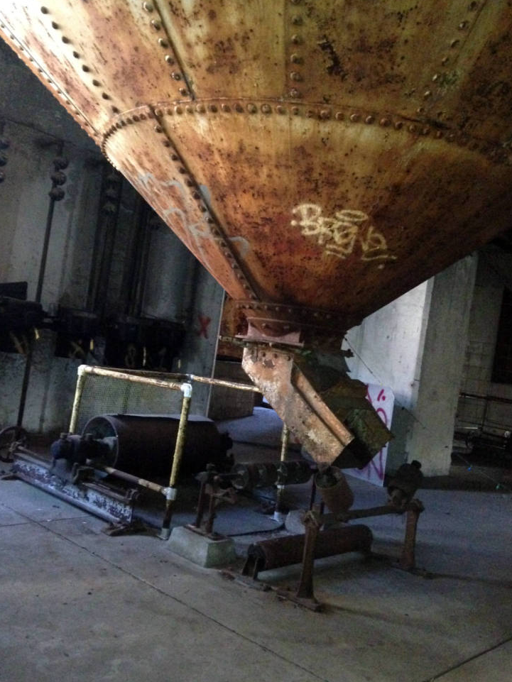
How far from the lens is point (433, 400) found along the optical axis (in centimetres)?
959

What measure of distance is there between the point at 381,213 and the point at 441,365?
7.36 m

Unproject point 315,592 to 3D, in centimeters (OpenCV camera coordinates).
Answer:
(42, 178, 419)

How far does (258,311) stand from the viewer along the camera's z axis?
3.29 meters

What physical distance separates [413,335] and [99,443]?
17.8 feet

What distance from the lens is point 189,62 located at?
2.46 m

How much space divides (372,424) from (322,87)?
1.78 m

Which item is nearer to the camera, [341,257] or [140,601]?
[341,257]

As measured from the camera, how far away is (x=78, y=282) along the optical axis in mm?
8697

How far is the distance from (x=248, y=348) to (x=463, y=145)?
62.2 inches

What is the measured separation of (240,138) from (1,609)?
2.80 meters

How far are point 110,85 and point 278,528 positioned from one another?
4256 millimetres

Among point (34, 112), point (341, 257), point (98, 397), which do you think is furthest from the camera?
point (34, 112)

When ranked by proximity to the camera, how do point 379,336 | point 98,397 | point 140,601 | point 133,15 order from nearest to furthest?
point 133,15 < point 140,601 < point 98,397 < point 379,336

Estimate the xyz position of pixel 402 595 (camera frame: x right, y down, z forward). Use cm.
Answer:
(108, 186, 434)

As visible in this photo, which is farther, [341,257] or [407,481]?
[407,481]

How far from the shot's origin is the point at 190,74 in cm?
251

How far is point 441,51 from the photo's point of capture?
2.23 metres

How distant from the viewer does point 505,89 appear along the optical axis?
7.76 feet

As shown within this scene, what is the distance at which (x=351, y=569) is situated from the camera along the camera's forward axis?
4798mm

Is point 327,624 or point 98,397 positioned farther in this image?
point 98,397

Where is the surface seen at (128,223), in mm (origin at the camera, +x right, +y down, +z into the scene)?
(-1995, -1840, 9199)

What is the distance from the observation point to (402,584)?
4.58 meters
